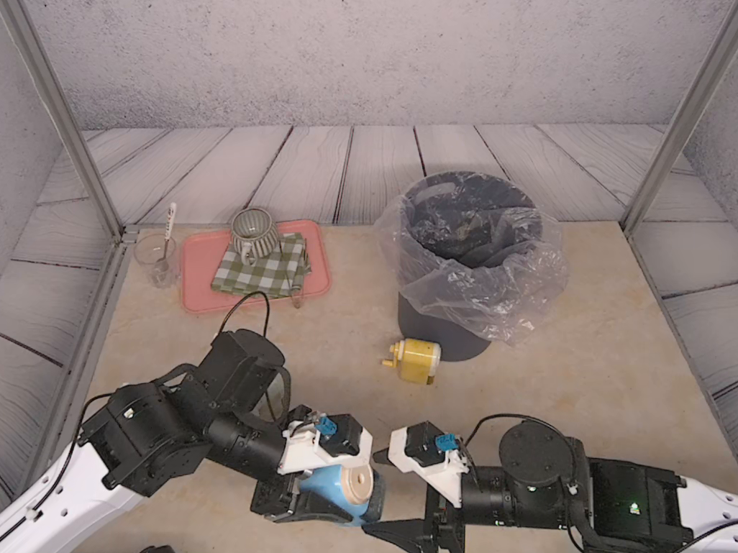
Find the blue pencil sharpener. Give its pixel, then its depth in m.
(351, 487), 0.556 m
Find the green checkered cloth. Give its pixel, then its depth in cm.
(284, 272), 113.2 cm
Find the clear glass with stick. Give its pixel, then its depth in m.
(158, 250), 1.126 m
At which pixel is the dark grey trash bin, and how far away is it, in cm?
(467, 240), 97.4 cm
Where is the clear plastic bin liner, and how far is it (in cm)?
(472, 244), 99.1 cm
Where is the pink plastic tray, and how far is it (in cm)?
(203, 251), 118.8 cm
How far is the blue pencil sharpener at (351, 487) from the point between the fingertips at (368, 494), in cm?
5.0
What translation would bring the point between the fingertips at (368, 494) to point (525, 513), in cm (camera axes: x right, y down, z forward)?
14.5, -1.5, -7.9
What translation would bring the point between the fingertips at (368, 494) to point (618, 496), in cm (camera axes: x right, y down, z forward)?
22.2, -4.2, -10.4
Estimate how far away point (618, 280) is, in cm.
114.2
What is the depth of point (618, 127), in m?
1.086
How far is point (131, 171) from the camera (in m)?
1.158
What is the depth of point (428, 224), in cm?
95.7
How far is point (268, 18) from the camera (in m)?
0.923
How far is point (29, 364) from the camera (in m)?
0.941
